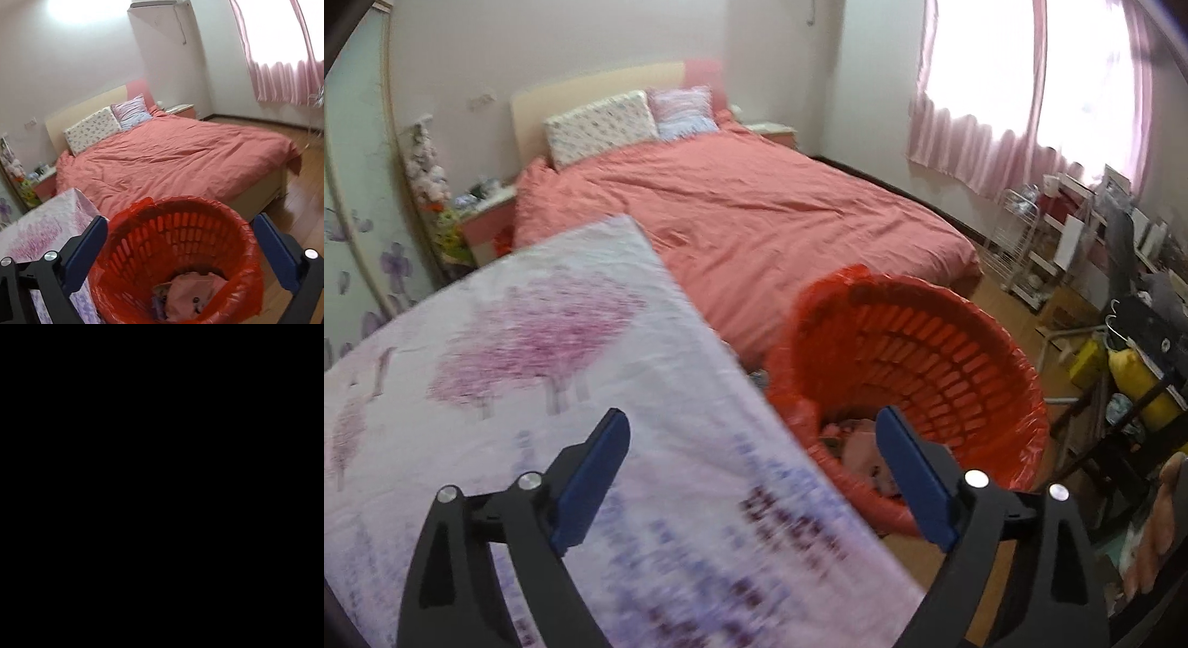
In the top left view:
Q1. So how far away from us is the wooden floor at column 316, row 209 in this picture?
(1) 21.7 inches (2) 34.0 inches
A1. 2

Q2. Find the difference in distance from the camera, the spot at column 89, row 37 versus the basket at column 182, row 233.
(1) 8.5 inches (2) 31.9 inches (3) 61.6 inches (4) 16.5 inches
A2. 3

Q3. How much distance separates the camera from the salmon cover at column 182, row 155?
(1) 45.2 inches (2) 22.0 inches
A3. 1

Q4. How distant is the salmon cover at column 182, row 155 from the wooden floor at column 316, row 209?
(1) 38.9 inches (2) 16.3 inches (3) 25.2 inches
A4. 1

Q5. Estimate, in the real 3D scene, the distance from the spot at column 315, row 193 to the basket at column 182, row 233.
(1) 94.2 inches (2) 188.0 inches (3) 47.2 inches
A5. 3

